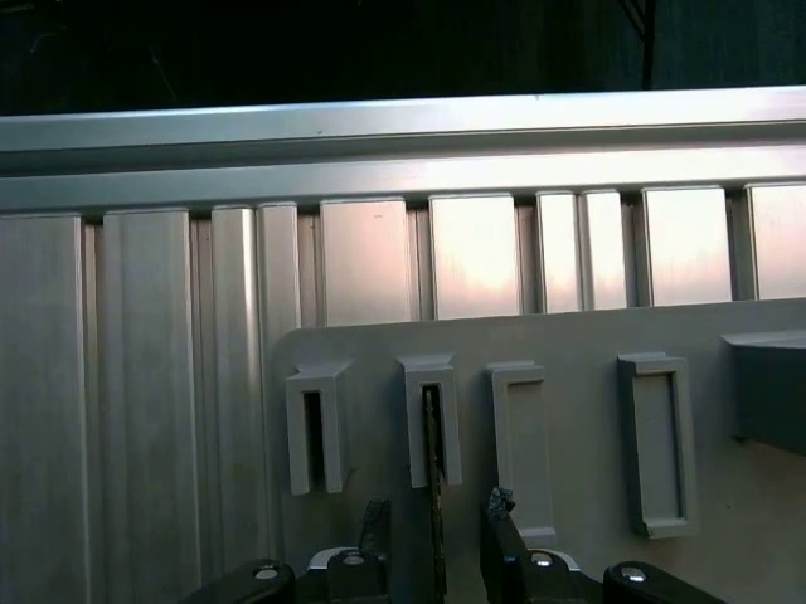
Whats the length of the grey slot block seen at (656, 399)
Answer in cm. Reply in plain English.
I'd guess 6.0 cm.
Looking at the grey slot block seen at (656, 399), how wide is it? Answer in cm. Reply in plain English.
Something like 2.1 cm.
Estimate depth: the grey slot block seen at (656, 399). Answer in cm. Reply in plain English.
Maybe 16.6 cm.
